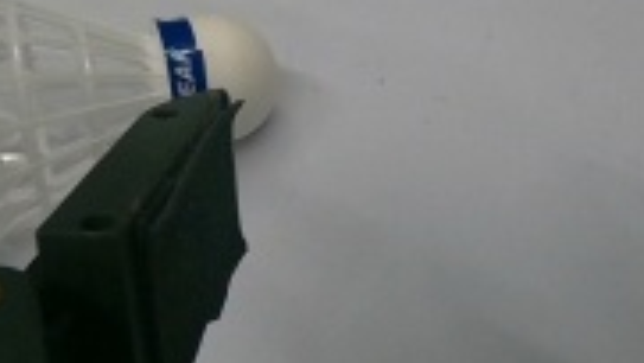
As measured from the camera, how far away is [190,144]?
8.3 centimetres

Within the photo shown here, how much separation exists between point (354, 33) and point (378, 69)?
1.3 cm

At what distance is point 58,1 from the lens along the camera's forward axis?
0.199 meters

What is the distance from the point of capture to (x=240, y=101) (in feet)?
0.490

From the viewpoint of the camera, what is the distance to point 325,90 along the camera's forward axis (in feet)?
0.550

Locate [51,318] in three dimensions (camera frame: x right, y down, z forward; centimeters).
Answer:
(-2.3, 1.2, 7.1)

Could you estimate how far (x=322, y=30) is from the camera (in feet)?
0.586

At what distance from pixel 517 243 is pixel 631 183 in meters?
0.026

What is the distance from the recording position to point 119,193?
0.243 feet

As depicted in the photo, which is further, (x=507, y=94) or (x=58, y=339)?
(x=507, y=94)

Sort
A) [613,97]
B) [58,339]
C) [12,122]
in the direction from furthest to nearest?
1. [613,97]
2. [12,122]
3. [58,339]

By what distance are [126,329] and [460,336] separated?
0.074 meters

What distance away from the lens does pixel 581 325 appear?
128 millimetres

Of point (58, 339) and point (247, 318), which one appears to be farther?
point (247, 318)

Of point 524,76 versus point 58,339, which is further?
point 524,76

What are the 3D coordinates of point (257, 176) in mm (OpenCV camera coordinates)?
(-12, -1, 157)

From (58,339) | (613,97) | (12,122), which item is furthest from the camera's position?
(613,97)

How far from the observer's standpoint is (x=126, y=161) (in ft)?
0.263

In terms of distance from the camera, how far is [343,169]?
0.155 metres

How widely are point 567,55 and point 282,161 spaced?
6.5 centimetres

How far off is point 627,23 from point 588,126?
0.032 metres

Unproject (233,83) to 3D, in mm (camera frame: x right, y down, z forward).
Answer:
(-16, -19, 147)
